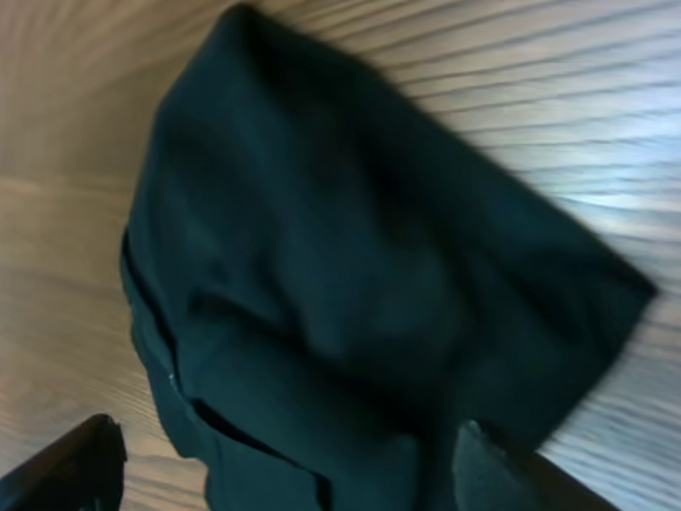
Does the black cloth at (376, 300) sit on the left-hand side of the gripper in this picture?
no
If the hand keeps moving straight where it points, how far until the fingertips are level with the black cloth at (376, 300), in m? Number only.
0.08
